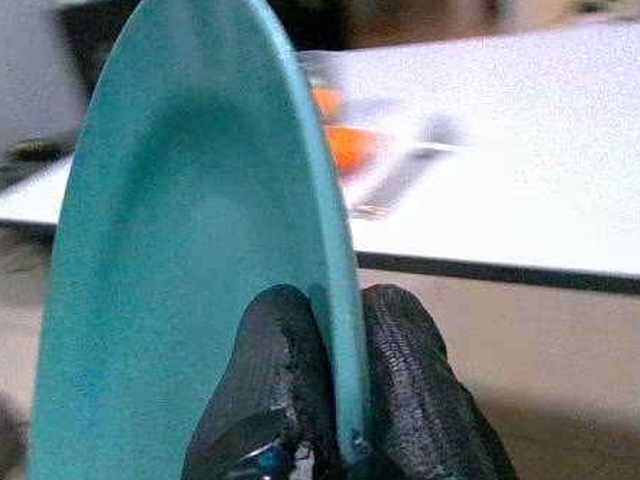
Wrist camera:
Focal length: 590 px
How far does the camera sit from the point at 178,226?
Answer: roughly 170 mm
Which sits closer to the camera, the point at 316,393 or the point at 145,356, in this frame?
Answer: the point at 316,393
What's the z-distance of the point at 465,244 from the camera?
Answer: roughly 452 mm
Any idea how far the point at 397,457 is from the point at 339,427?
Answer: roughly 7 mm
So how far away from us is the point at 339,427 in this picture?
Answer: roughly 65 mm
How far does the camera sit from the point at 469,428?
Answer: roughly 63 mm
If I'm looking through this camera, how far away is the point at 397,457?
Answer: roughly 62 mm
